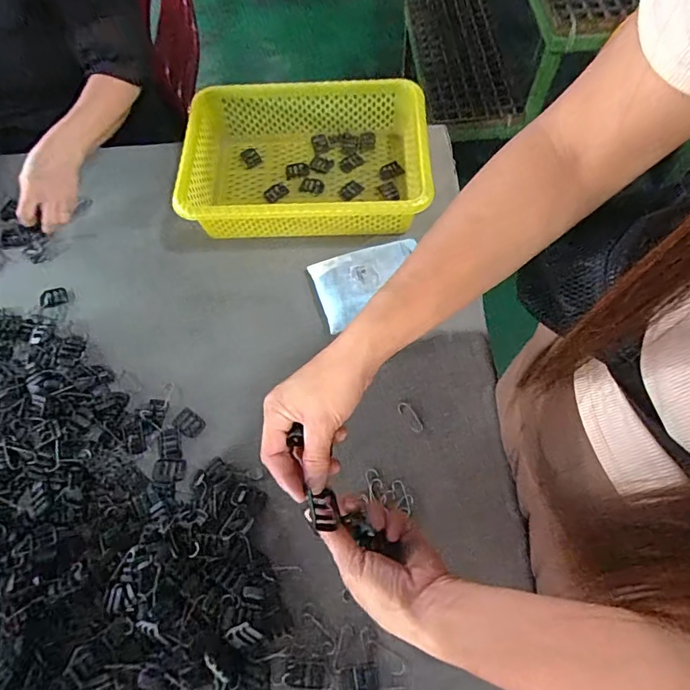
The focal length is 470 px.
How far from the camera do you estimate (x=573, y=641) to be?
0.274m

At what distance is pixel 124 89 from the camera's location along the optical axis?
30.11 inches

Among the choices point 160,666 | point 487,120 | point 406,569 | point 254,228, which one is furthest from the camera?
point 487,120

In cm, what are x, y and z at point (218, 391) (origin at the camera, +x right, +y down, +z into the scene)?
(-16.4, 6.0, 61.2)

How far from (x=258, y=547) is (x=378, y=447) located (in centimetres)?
17.8

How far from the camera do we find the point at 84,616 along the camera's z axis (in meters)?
0.485

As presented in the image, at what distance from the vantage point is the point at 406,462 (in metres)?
0.575

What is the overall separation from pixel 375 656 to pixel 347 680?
0.036 metres

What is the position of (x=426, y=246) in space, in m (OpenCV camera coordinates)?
(0.060, -0.072, 0.348)

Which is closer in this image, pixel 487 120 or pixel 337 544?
pixel 337 544

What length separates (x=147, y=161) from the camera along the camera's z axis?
793mm

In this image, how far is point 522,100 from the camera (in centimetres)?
125.3

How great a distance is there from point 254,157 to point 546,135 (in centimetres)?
57.7

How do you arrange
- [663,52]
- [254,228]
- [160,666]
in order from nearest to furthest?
[663,52] → [160,666] → [254,228]

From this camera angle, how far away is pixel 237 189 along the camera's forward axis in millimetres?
765

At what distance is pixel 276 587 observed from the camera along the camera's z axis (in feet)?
1.673

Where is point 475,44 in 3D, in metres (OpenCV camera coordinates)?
(0.454, -1.043, 1.643)

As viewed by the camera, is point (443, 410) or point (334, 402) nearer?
point (334, 402)

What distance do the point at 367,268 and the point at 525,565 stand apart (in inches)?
15.96

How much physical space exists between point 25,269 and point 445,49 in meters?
1.503

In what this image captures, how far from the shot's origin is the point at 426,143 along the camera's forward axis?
65.7cm

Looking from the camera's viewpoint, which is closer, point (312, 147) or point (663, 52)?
point (663, 52)

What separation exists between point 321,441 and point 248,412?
0.265 metres
